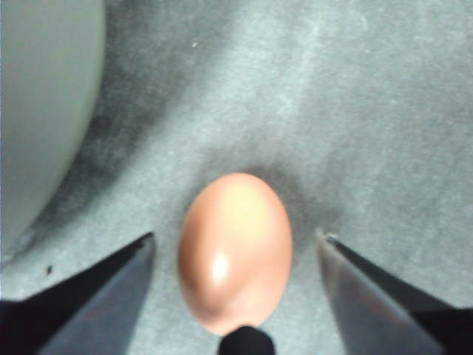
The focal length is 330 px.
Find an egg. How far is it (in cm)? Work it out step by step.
Pixel: (235, 245)
Edge pixels: (178, 254), (291, 254)
Span in the image = 291 - 178 = 113 px
Real span: about 4.0 cm
Distance from the camera = focal length * real span / span in the image = 330 * 4.0 / 113 = 11.7 cm
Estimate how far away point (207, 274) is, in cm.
11.1
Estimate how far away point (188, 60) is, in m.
0.158
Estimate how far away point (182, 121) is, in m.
0.154
